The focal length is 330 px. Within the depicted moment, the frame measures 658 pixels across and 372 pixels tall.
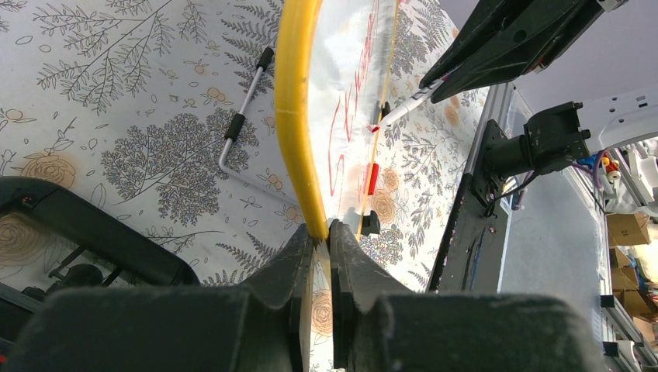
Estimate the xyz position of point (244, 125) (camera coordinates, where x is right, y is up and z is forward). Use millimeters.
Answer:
(-82, 61, 315)

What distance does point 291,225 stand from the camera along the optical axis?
31.4 cm

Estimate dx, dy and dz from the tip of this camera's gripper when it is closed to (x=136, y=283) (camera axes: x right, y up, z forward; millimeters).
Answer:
(-127, -44, 70)

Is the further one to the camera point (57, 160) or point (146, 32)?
point (146, 32)

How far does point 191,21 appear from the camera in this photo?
31.1cm

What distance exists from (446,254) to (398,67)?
0.29m

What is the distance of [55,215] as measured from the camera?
19.5 cm

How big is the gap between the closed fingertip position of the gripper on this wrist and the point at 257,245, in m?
0.15

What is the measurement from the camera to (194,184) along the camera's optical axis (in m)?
0.27

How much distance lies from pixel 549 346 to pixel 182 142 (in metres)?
0.29

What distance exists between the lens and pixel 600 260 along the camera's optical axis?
825 millimetres

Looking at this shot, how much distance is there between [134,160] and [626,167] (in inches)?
54.30

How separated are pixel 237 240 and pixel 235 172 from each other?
6.0 cm

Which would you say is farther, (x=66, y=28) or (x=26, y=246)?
(x=66, y=28)

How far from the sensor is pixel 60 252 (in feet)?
0.68

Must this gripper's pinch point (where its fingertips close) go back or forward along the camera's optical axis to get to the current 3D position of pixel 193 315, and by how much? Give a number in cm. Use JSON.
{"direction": "back", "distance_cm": 11.7}

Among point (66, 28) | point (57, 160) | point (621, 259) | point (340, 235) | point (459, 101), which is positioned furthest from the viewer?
point (621, 259)

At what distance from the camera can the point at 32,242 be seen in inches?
7.94

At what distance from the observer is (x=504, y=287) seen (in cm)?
51.6

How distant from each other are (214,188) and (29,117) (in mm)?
128

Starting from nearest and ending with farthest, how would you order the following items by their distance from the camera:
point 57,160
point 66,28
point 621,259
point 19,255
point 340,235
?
point 340,235 < point 19,255 < point 57,160 < point 66,28 < point 621,259

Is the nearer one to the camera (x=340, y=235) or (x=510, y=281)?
(x=340, y=235)

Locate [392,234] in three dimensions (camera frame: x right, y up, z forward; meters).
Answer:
(0.073, -0.053, 0.397)

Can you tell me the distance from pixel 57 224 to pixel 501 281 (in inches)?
21.55

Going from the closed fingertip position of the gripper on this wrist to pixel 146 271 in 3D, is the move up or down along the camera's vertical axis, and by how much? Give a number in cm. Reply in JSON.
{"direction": "down", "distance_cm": 3.4}

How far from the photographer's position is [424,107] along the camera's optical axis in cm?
52.0

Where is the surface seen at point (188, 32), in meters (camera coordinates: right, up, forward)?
(-0.132, 0.146, 0.306)
